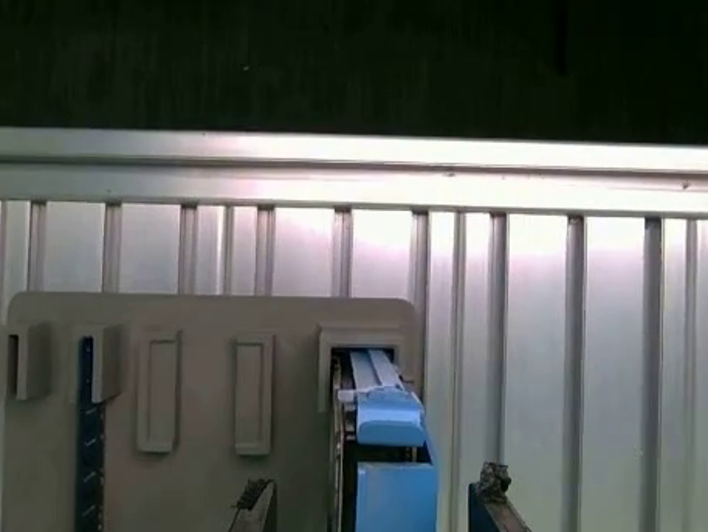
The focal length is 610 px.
Guess how far the disk at pixel (x=384, y=470) is from the lens.
Answer:
approximately 15.7 cm
Which is the far one, pixel (x=233, y=36) or pixel (x=186, y=466)?
Answer:
pixel (x=233, y=36)
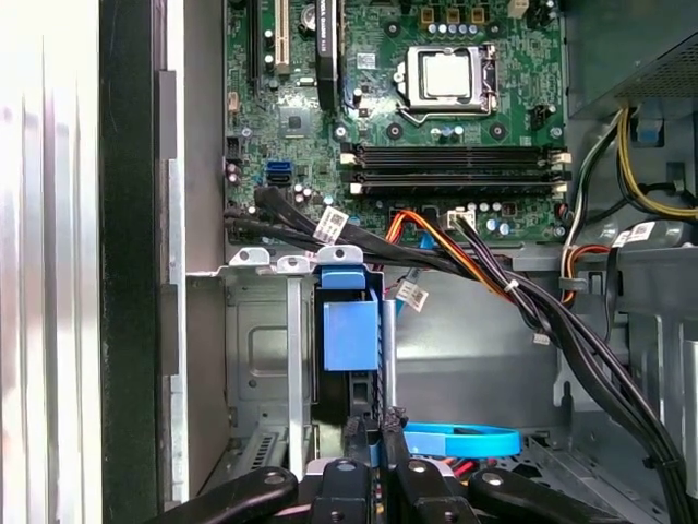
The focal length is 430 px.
Guess how far the disk at pixel (x=347, y=382) is from the lens.
Answer:
approximately 16.9 cm
